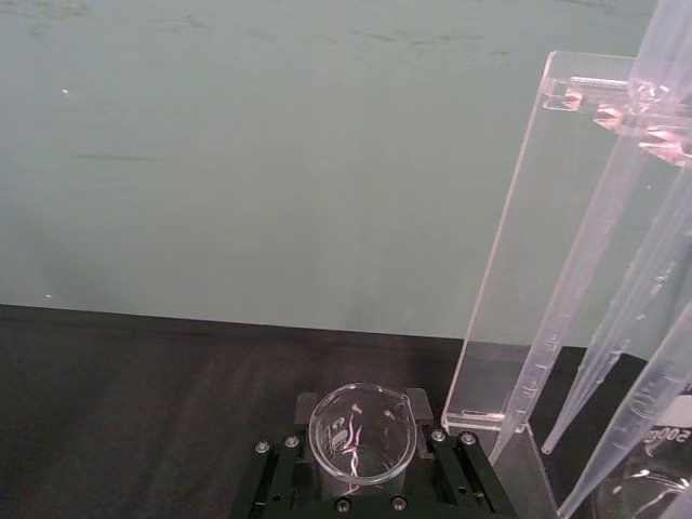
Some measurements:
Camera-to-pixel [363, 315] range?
30.3 inches
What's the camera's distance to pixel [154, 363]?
10.3 inches
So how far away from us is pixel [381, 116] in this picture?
21.9 inches
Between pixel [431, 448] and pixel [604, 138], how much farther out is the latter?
16.3 inches
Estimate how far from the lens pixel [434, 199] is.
24.4 inches
